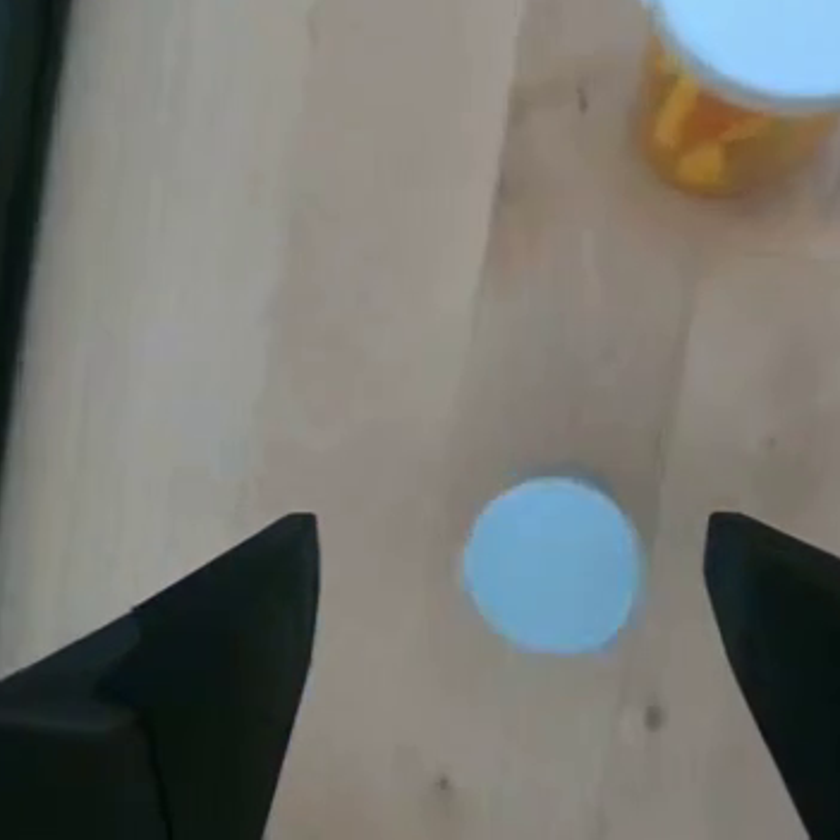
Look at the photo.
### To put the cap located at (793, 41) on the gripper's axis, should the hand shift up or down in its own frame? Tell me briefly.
Move up.

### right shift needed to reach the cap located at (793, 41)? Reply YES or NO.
YES

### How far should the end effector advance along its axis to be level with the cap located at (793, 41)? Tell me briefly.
2.2 cm.

